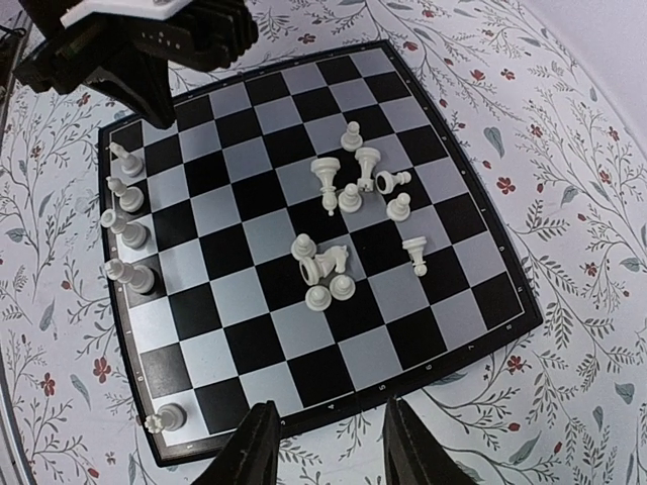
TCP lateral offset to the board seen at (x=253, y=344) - Left: 45 millimetres
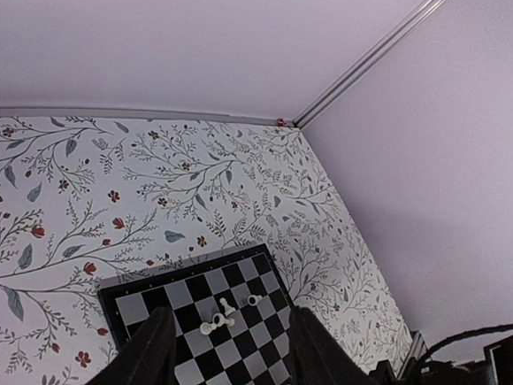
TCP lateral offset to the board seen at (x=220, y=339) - Left: 15 millimetres
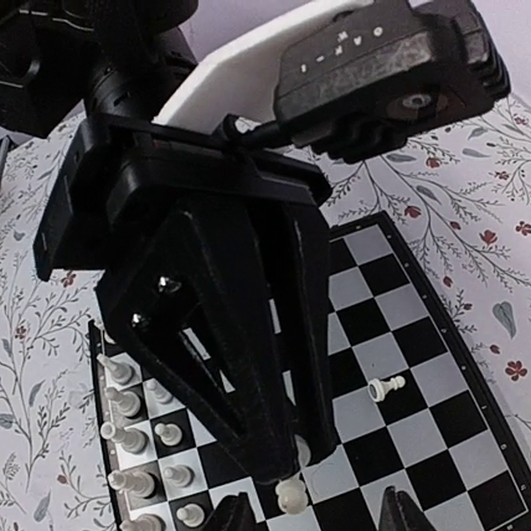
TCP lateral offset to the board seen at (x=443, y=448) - Right: 88 millimetres
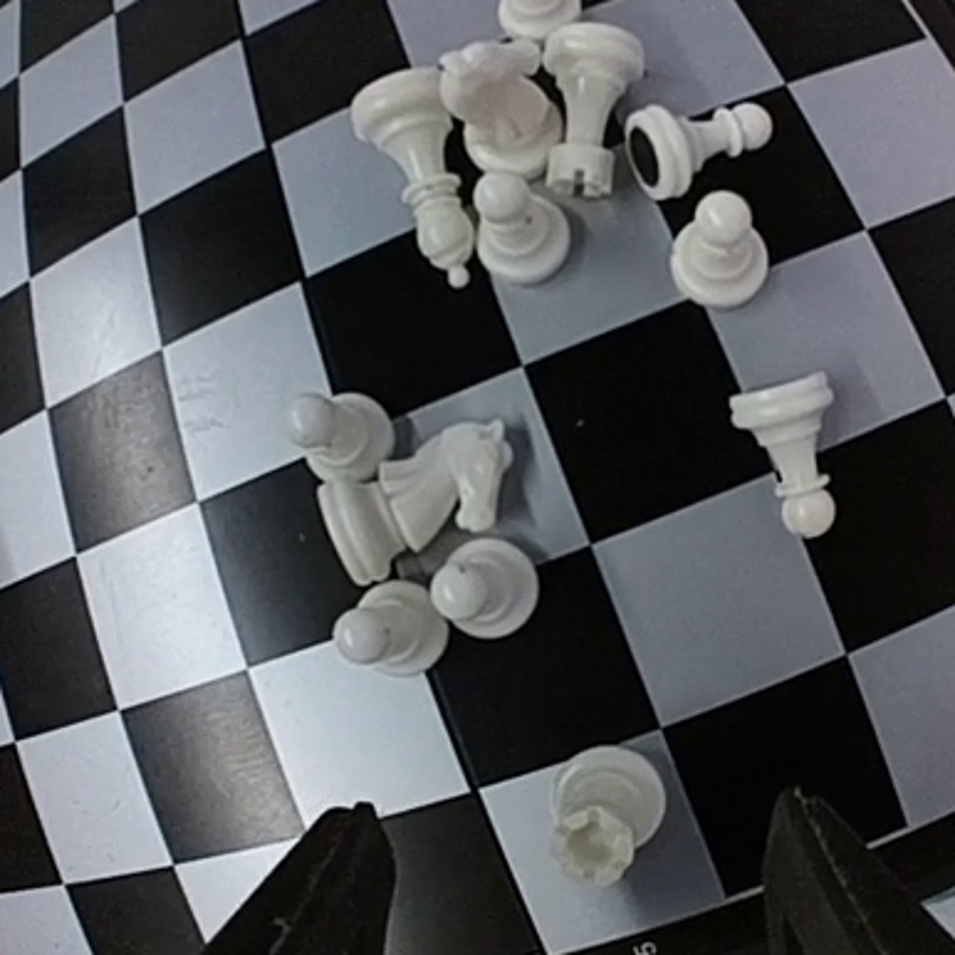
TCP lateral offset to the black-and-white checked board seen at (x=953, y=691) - Right: 62 millimetres
